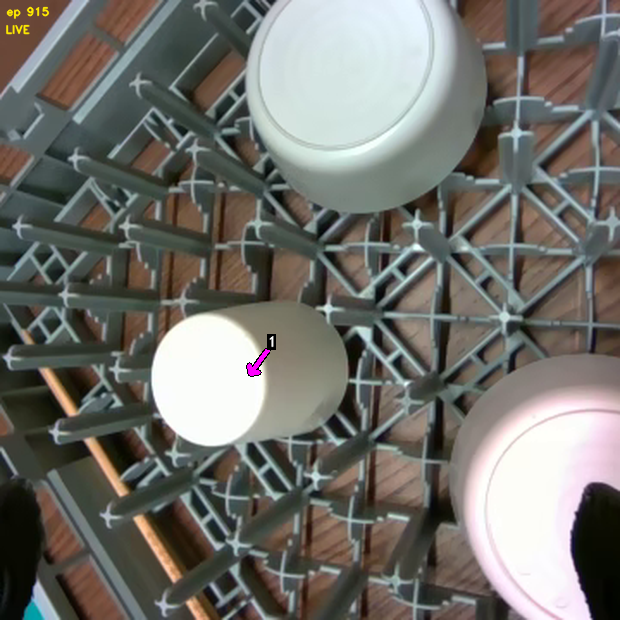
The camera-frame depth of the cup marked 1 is 231 millimetres.
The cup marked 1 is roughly 60 millimetres across.
